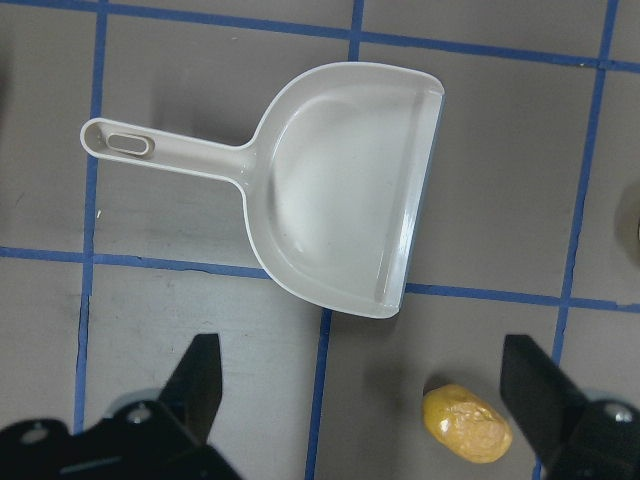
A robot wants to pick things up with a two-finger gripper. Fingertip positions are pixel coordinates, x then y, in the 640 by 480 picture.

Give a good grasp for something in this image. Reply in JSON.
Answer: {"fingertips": [[440, 449], [481, 385]]}

